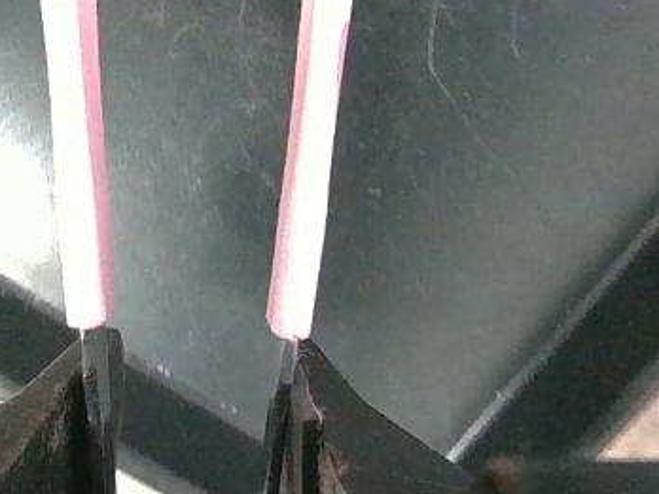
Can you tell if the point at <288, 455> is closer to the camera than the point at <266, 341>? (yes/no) Yes
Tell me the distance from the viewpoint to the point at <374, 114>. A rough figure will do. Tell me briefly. Maybe 20 cm.
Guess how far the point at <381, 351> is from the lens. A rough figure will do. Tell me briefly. Roughly 22 cm.
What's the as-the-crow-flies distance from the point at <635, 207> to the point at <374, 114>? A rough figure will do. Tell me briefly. approx 7 cm
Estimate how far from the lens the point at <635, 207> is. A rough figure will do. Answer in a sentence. The camera is 21 cm from the point at <635, 207>.
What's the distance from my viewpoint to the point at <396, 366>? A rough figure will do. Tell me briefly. Approximately 22 cm.
